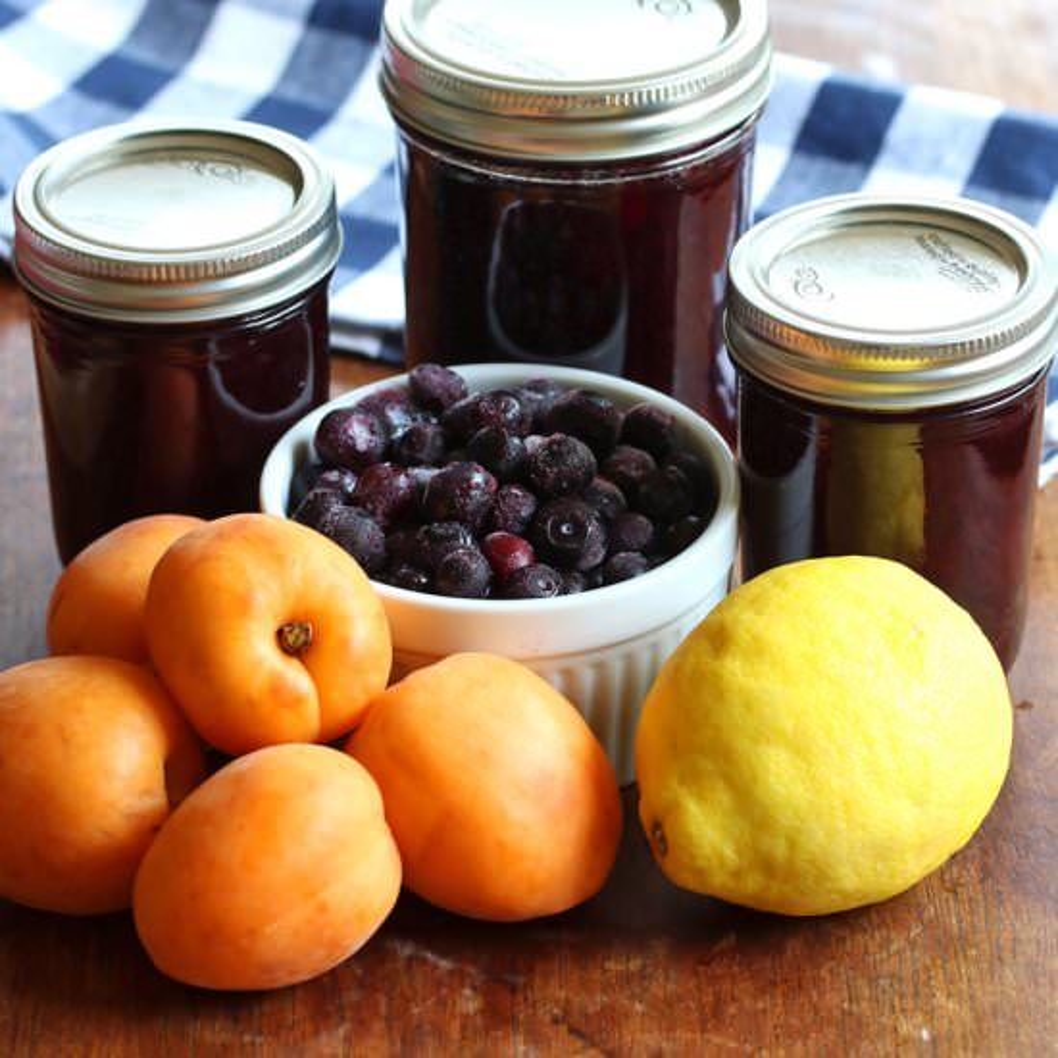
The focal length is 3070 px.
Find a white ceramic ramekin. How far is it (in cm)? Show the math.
Position in the image: (564, 626)
Edges: (264, 472), (691, 626)
Apparent span = √((691 − 264)² + (626 − 472)²) = 454 px
Actual span ≈ 9.3 cm
Distance = focal length × actual span ÷ apparent span = 3070 × 9.3 ÷ 454 = 62.9 cm
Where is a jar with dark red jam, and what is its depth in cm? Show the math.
Position in the image: (172, 314)
Edges: (68, 560), (210, 122)
Apparent span = √((210 − 68)² + (560 − 122)²) = 460 px
Actual span ≈ 10.3 cm
Distance = focal length × actual span ÷ apparent span = 3070 × 10.3 ÷ 460 = 68.7 cm
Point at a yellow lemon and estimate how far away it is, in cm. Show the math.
Position in the image: (824, 737)
Edges: (654, 853), (982, 633)
Apparent span = √((982 − 654)² + (853 − 633)²) = 395 px
Actual span ≈ 7.5 cm
Distance = focal length × actual span ÷ apparent span = 3070 × 7.5 ÷ 395 = 58.3 cm
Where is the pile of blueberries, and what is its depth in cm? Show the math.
Position in the image: (501, 487)
Edges: (297, 479), (716, 495)
Apparent span = √((716 − 297)² + (495 − 479)²) = 419 px
Actual span ≈ 8.8 cm
Distance = focal length × actual span ÷ apparent span = 3070 × 8.8 ÷ 419 = 64.5 cm
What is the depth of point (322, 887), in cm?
56.7
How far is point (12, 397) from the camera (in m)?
0.786
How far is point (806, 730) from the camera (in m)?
0.579
